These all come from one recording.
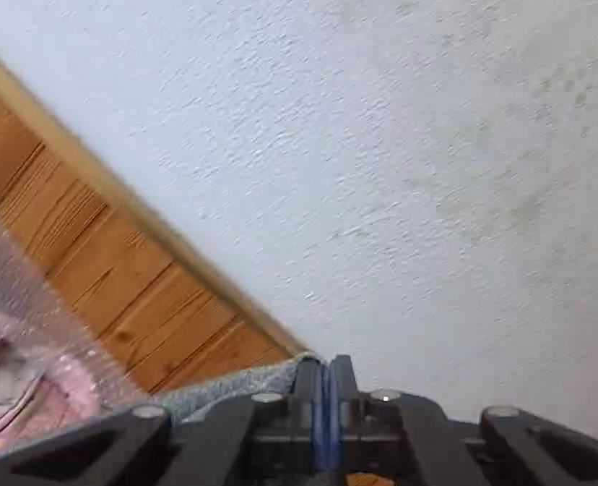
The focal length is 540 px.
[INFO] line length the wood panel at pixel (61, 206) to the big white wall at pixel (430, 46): 40.8cm.
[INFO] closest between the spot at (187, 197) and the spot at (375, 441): The spot at (375, 441).
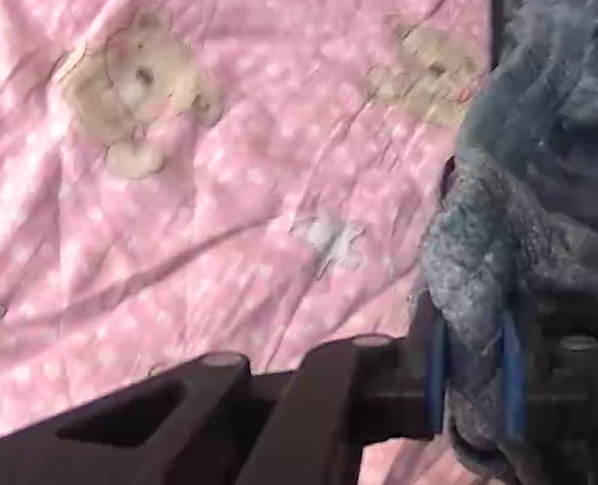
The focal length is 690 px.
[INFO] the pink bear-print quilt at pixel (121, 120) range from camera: 23.3cm.
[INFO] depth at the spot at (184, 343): 21.9cm.
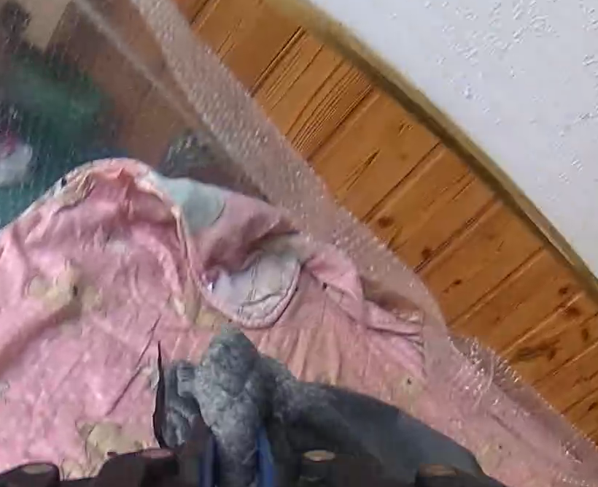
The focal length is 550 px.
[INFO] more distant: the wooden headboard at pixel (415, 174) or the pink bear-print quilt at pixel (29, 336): The wooden headboard.
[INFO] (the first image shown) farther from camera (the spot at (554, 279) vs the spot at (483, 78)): The spot at (554, 279).
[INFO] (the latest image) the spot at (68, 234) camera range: 42.1cm.
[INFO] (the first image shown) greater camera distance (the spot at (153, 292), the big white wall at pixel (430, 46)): The spot at (153, 292).
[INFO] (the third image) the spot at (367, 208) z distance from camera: 60.8cm.
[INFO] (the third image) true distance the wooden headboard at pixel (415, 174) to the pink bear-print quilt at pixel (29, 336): 41.9cm.
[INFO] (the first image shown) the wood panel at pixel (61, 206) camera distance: 52.9cm.
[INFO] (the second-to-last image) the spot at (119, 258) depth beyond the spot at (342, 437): 14.0cm.
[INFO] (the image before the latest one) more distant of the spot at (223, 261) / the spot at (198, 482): The spot at (223, 261).
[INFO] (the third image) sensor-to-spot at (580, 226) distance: 59.2cm.
